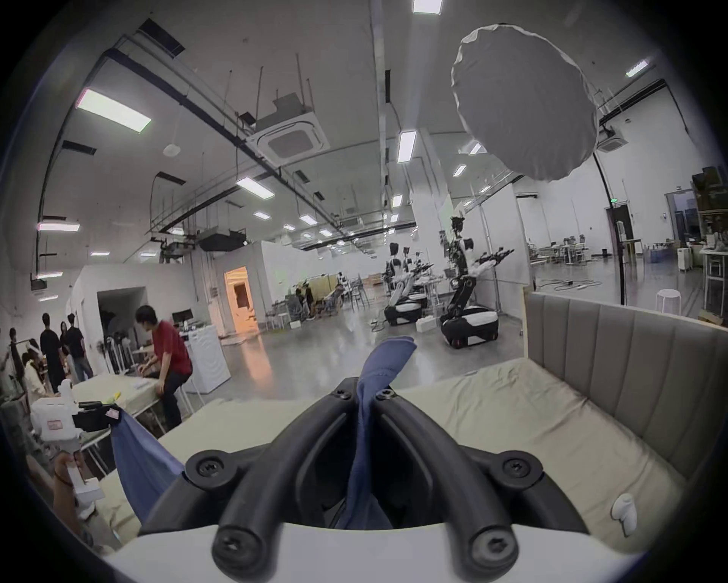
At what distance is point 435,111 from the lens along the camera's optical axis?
454.5cm

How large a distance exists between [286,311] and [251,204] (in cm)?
457.5

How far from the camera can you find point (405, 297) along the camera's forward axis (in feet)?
14.760

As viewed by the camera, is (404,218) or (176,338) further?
(404,218)

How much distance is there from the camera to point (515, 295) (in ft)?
8.238

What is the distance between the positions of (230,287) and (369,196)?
6802 millimetres

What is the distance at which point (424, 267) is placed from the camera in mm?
4062

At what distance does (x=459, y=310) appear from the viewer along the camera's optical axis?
2449 millimetres

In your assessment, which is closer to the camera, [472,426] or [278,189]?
[472,426]

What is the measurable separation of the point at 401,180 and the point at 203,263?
7797mm

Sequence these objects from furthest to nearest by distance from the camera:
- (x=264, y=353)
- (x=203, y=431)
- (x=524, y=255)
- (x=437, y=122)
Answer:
(x=437, y=122), (x=264, y=353), (x=524, y=255), (x=203, y=431)

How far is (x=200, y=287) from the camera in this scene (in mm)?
6458

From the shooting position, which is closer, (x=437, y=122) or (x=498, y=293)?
(x=498, y=293)

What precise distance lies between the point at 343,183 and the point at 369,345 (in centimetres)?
698.1

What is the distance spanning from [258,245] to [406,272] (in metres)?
5.469

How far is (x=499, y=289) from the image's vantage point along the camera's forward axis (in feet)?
9.797

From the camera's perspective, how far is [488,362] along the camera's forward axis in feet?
5.996

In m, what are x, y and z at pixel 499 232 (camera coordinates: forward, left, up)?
(2.604, -1.917, 0.840)

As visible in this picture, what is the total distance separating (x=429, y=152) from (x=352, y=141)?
2.426m

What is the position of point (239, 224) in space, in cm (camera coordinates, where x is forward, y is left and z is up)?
(756.9, 504.4, 274.5)

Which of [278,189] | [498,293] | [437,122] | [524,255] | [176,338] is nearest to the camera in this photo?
[176,338]

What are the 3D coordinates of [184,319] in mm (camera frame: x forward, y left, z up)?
(5702, 6145, -920)

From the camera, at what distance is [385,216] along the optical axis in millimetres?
8285
